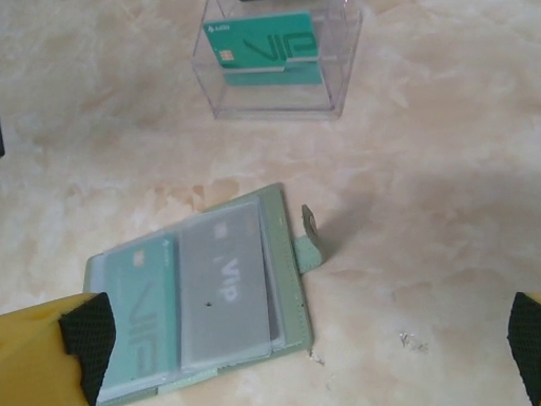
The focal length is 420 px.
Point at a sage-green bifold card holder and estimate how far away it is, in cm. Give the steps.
Pixel: (206, 290)
Edges: (177, 224), (223, 372)
Size in the image = sqrt((223 - 177)^2 + (372 - 224)^2) = 155 px
Actual size: about 10.2 cm
Distance from the camera = focal length * actual size / size in the image = 420 * 10.2 / 155 = 27.6 cm
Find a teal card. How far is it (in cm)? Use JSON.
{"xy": [259, 50], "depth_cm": 30.0}
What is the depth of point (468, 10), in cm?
29.1
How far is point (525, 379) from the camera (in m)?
0.088
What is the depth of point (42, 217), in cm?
35.0
